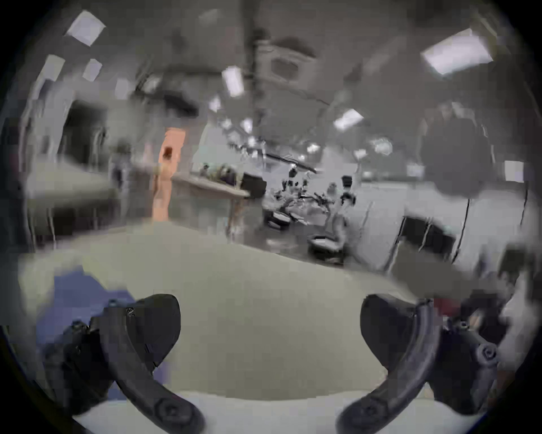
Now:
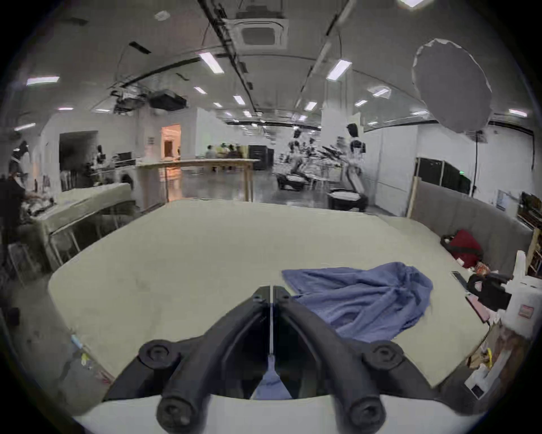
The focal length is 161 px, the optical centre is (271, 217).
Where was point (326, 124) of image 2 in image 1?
[323, 168]
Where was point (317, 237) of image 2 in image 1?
[284, 296]
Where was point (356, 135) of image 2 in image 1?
[349, 186]
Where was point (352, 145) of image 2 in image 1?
[342, 196]
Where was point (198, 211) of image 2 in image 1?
[173, 238]
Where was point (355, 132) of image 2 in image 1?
[349, 184]
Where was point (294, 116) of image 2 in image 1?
[295, 154]
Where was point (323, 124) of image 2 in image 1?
[320, 168]
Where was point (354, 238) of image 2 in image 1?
[322, 301]
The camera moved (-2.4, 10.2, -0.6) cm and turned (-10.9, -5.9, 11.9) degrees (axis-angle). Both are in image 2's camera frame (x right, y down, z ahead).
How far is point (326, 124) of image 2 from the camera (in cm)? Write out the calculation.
Match in image 1: (323, 168)
Lens distortion: too large to triangulate
Depth by eye ≈ 504.9 cm
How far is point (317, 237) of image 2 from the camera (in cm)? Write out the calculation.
Match in image 1: (284, 296)
Lens distortion: too large to triangulate
Depth by eye ≈ 69.0 cm
